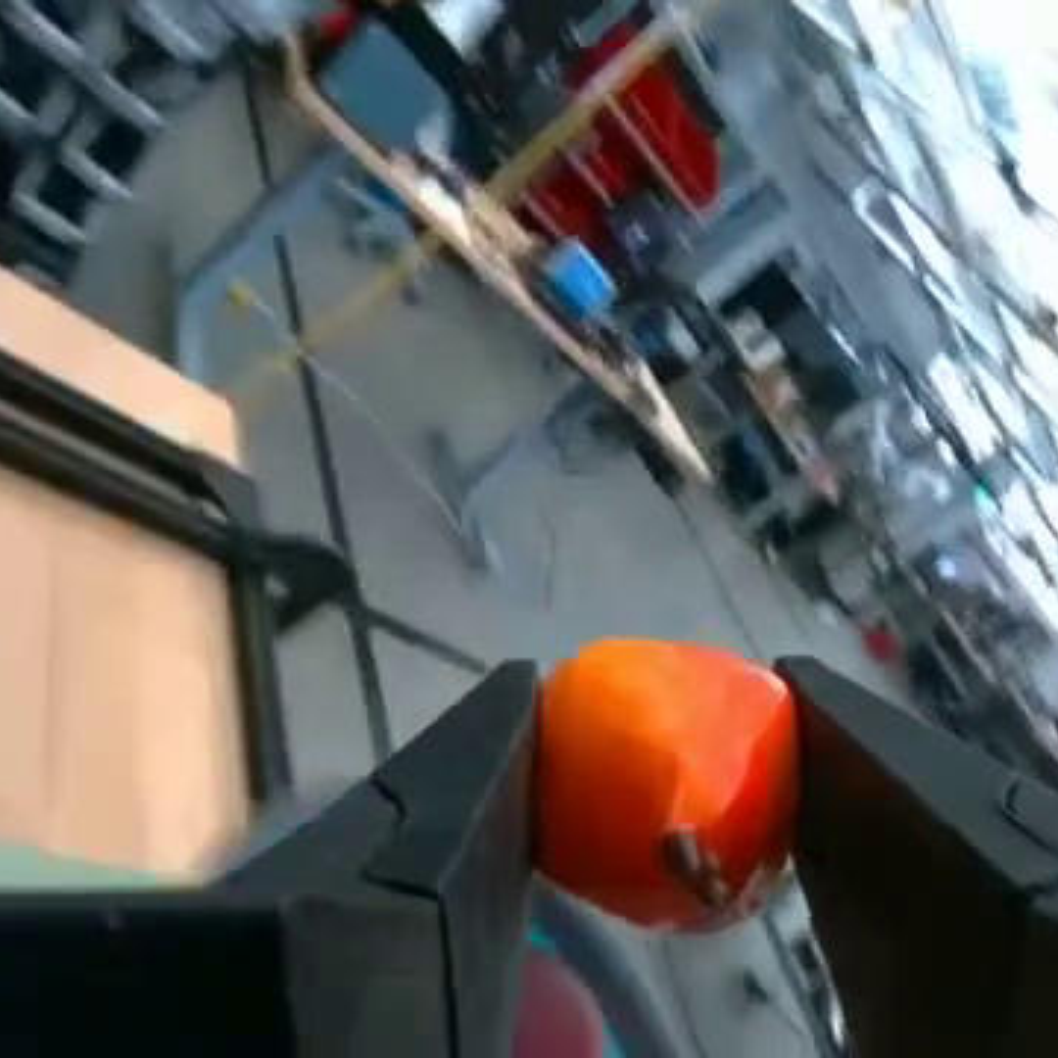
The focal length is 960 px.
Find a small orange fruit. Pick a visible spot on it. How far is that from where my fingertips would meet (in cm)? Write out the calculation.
Where the fingertips would meet: pixel (652, 699), depth ≈ 10.9 cm
Small orange fruit: pixel (662, 715), depth ≈ 8.7 cm
Ahead = object depth - fingertip depth = 8.7 - 10.9 = -2.2 cm
Right of the fingertips ≈ -0.1 cm
Down from the fingertips ≈ -0.2 cm
Distance = sqrt(ahead^2 + right^2 + down^2) = sqrt((-2.2)^2 + (-0.1)^2 + (-0.2)^2) = 2.2 cm
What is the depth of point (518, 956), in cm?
8.5
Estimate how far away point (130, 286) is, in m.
2.401
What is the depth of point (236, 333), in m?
2.823
